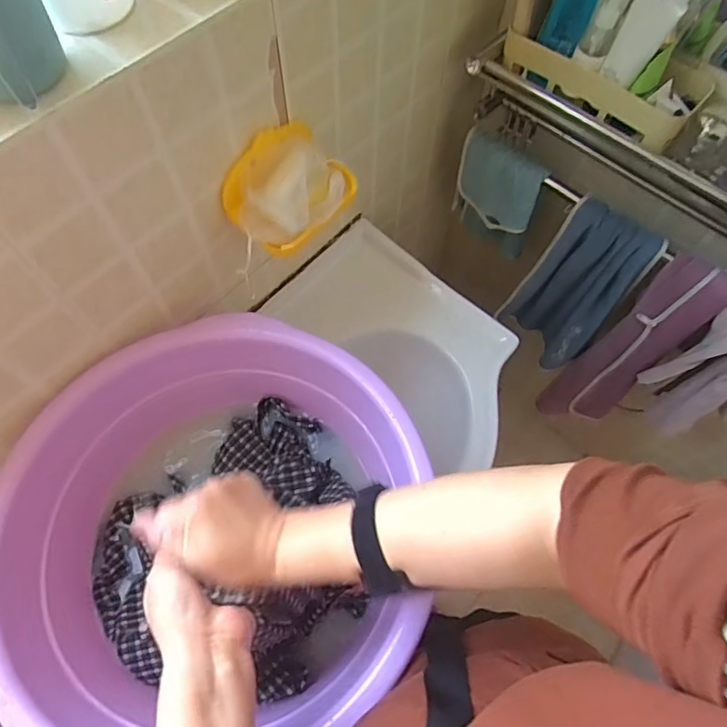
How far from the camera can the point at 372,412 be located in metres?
0.554

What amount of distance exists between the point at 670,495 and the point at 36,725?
0.492m

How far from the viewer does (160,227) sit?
521 millimetres

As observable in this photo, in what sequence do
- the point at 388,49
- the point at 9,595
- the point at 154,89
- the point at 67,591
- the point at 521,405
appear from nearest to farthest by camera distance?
the point at 154,89 → the point at 9,595 → the point at 67,591 → the point at 388,49 → the point at 521,405

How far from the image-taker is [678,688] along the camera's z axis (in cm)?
22.9

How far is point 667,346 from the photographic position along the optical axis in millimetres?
803

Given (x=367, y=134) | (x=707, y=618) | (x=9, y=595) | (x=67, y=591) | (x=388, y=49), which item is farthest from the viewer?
(x=367, y=134)

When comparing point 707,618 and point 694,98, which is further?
point 694,98

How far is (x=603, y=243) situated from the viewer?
75.8 cm

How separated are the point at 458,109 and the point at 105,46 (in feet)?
1.979

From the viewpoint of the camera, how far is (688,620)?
21.5 centimetres

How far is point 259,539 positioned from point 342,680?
0.162 meters

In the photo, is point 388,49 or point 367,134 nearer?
point 388,49

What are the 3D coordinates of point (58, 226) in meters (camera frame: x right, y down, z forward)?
(-0.256, -0.115, 0.436)

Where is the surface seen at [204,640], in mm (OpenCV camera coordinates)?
(-112, 194, 365)

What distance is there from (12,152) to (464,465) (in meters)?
0.587

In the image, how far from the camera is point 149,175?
47.3cm

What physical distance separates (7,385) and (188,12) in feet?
1.221

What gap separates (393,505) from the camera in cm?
38.0

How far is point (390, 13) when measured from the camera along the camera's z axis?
0.585 meters

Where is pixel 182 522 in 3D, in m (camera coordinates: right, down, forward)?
(-0.142, 0.124, 0.408)

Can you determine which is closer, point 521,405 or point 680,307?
point 680,307

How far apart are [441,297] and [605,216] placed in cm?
25.5
